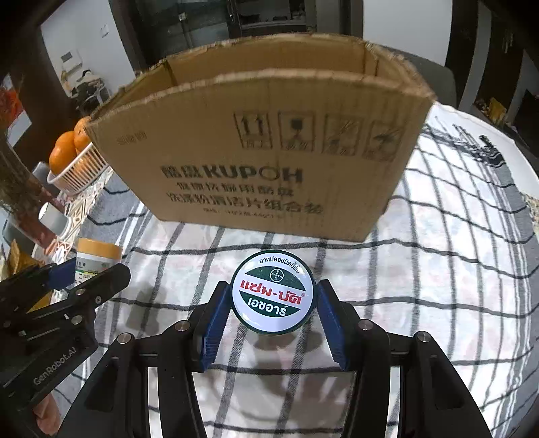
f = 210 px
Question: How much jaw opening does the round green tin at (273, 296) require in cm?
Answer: 4.7 cm.

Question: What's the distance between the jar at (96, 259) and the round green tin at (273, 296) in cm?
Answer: 11.9 cm.

